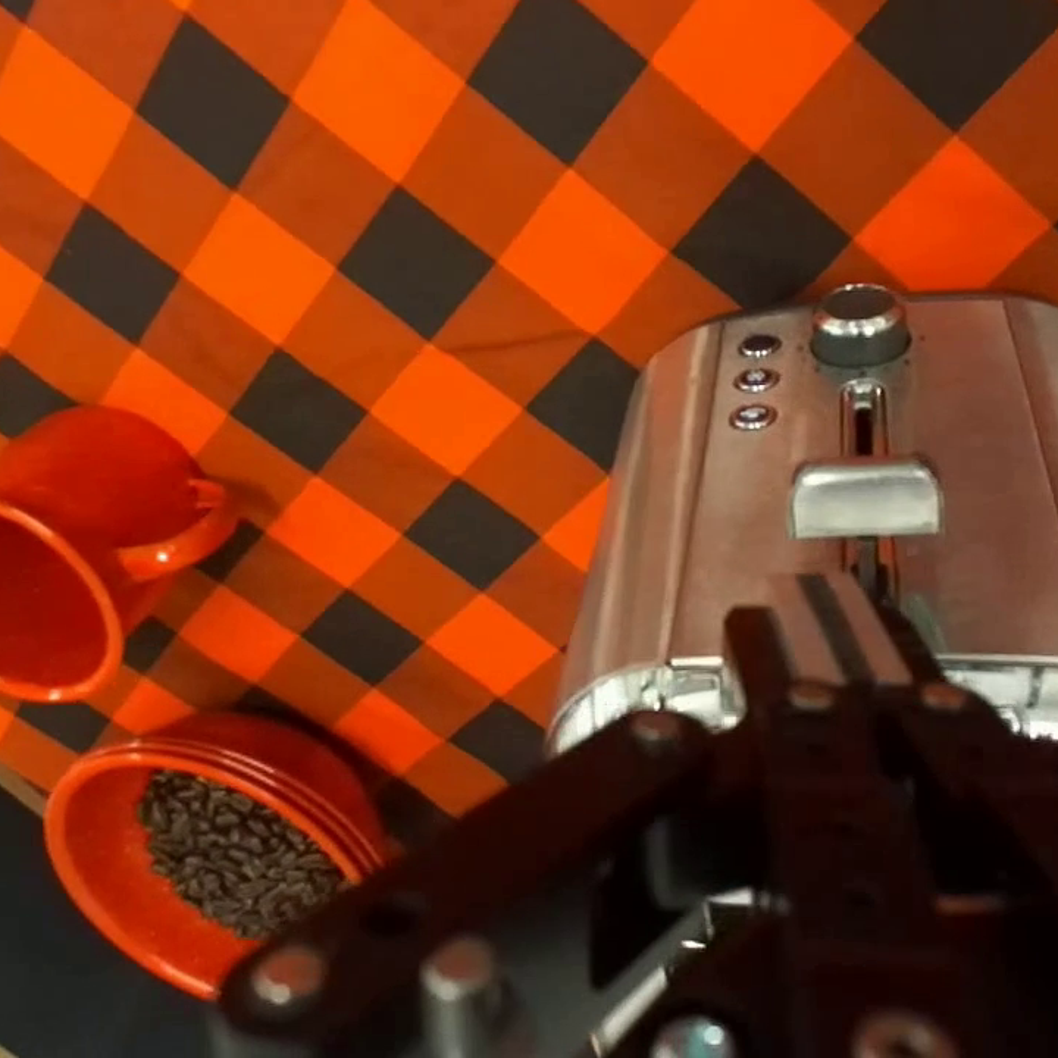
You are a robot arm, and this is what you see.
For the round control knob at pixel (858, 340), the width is 2.5 cm.
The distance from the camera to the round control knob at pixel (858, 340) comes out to 30.4 cm.
